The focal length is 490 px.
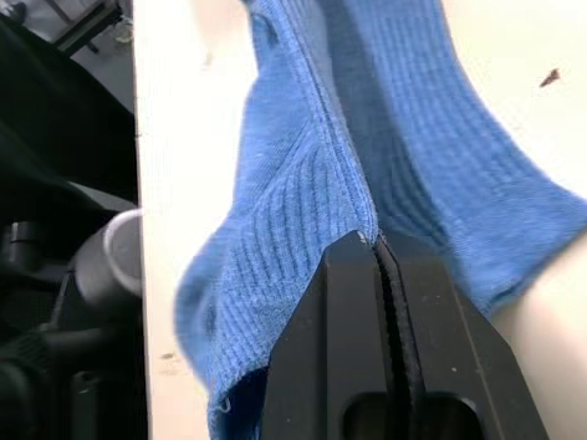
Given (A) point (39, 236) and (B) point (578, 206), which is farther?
(A) point (39, 236)

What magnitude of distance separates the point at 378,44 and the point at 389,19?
0.01m

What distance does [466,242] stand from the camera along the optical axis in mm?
117

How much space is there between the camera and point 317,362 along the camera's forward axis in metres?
0.06

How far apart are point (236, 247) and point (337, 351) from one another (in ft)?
0.22

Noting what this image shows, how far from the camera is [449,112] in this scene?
135 mm

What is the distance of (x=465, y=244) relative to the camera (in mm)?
117

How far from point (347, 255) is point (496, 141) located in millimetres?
73

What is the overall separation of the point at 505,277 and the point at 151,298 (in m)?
0.13

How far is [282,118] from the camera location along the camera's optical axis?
158 millimetres

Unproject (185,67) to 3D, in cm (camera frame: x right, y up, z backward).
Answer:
(-5.1, 7.3, -23.2)

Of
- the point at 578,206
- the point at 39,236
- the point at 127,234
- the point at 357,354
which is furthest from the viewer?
the point at 39,236

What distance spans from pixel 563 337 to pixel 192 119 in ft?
0.55

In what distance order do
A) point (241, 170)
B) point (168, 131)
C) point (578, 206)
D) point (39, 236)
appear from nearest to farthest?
point (578, 206), point (241, 170), point (168, 131), point (39, 236)

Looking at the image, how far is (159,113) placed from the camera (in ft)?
0.76

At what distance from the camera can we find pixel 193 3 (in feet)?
0.81

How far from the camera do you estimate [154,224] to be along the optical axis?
8.12 inches

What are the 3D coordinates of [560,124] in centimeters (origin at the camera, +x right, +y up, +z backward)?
(7.4, 2.6, -12.7)

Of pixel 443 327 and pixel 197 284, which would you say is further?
pixel 197 284

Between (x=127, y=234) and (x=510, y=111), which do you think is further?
(x=127, y=234)

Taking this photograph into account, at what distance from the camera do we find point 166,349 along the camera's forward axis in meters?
0.18

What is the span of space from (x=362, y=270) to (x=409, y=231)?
0.05m

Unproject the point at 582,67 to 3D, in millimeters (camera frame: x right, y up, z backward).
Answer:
(83, 44, -130)
